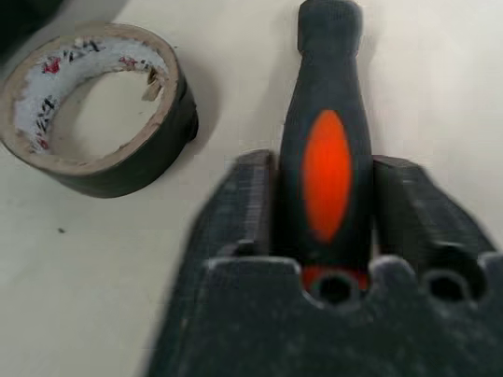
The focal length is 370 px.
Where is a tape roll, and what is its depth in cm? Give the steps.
Pixel: (67, 62)
Edge pixels: (62, 37), (129, 192)
Span in pixels = sqrt((129 - 62)^2 + (192 - 37)^2) = 169 px
Physical span ≈ 5.0 cm
Depth = focal length * physical span / span in pixels = 370 * 5.0 / 169 = 10.9 cm
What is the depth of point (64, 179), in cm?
9.3
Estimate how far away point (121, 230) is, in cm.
10.0
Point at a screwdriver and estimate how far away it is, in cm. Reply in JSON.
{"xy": [322, 229], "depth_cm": 8.5}
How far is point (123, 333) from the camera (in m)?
0.089
